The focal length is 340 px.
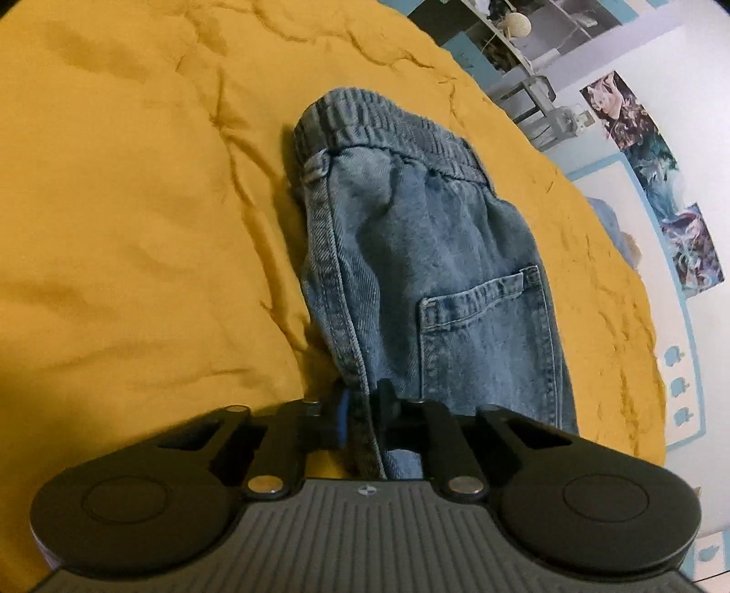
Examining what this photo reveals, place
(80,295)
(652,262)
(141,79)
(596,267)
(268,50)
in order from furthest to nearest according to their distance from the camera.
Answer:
(652,262), (596,267), (268,50), (141,79), (80,295)

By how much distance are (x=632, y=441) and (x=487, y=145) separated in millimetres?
1107

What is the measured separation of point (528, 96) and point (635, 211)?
841mm

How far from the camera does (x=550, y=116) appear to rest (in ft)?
4.347

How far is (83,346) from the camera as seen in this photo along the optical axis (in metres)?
0.070

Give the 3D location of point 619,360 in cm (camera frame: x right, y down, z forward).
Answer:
(85.9, 20.1, 91.2)

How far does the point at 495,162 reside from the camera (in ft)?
1.463

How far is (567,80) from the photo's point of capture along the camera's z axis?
1455 mm

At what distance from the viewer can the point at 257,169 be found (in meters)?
0.148

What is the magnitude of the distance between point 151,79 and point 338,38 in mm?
225

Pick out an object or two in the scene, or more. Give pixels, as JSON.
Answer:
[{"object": "gathered elastic waistband", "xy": [426, 138]}, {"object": "wrinkled mustard-yellow bedspread", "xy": [136, 227]}]

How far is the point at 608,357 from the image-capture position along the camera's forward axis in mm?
805

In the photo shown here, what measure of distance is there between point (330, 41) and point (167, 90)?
0.202m

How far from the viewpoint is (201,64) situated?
13.6 cm

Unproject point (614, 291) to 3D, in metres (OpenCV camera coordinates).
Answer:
(0.851, -0.035, 0.946)

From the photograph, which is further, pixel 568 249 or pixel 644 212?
pixel 644 212

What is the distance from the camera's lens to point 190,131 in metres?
0.119
